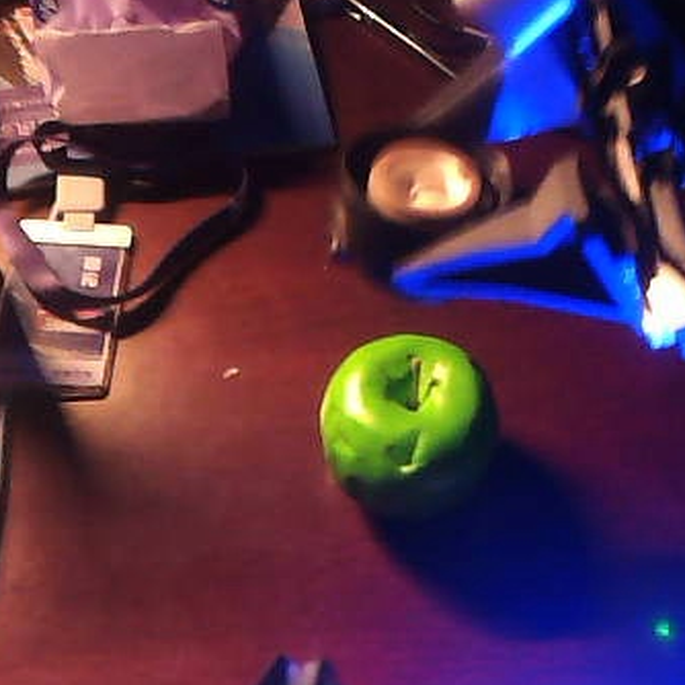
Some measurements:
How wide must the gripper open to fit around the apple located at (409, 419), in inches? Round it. 3in
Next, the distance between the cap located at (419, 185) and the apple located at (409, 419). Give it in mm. 113mm
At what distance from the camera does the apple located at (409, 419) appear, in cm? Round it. 39cm
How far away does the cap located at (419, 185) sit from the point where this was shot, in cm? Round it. 33cm
